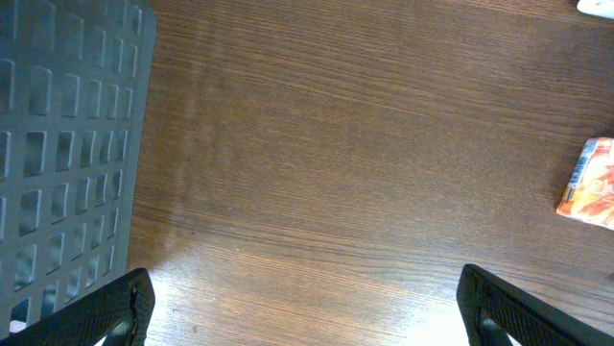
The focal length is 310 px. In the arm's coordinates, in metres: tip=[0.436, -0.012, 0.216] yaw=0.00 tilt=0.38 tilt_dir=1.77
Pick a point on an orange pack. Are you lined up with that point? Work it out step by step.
Orange pack: pixel (590, 185)
Spot straight below the gripper: (324, 187)
Gap right in the image ≈ 0.238 m
Gap up in the image ≈ 0.010 m
Image right, in the arm's axes = (cos(yaw), sin(yaw)) = (cos(0.00), sin(0.00)) = (1.000, 0.000)
Image up, in the arm's axes = (-sin(yaw), cos(yaw)) = (0.000, 1.000)
Move = gap right · image right + gap up · image up = 0.238 · (1.000, 0.000) + 0.010 · (0.000, 1.000) = (0.238, 0.010) m
Goal = tip + move = (0.436, -0.012) + (0.238, 0.010) = (0.674, -0.002) m
Distance to move = √(0.238² + 0.010²) = 0.238 m
Lined up (within 0.02 m)? 0.238 ≥ 0.02, so no
